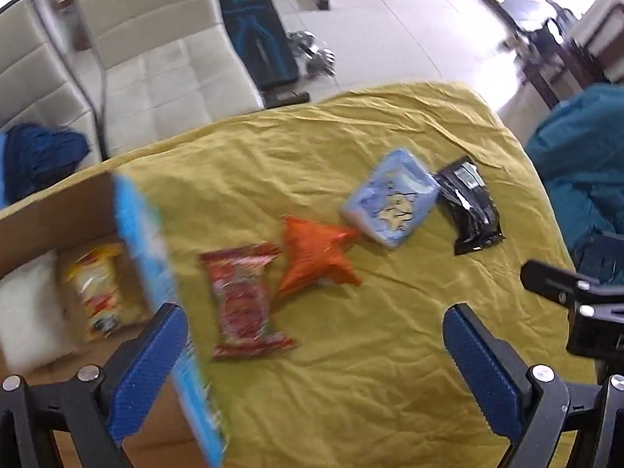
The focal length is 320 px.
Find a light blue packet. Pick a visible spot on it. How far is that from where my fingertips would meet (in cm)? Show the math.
Where the fingertips would meet: at (312, 295), depth ≈ 13.1 cm
Light blue packet: at (390, 198), depth ≈ 33.0 cm
Ahead = object depth - fingertip depth = 33.0 - 13.1 = 19.9 cm
Right of the fingertips ≈ 8.2 cm
Down from the fingertips ≈ -4.9 cm
Distance = √(ahead² + right² + down²) = √(19.9² + 8.2² + (-4.9)²) = 22.1 cm
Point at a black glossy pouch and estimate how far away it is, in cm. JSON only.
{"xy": [470, 206], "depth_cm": 34.3}
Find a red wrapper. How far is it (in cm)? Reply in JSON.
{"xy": [247, 302], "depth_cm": 28.1}
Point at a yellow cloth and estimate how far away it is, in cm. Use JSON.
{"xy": [364, 406], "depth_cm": 28.2}
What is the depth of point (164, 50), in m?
0.78
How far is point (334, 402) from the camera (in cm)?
28.1
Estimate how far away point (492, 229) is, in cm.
34.8
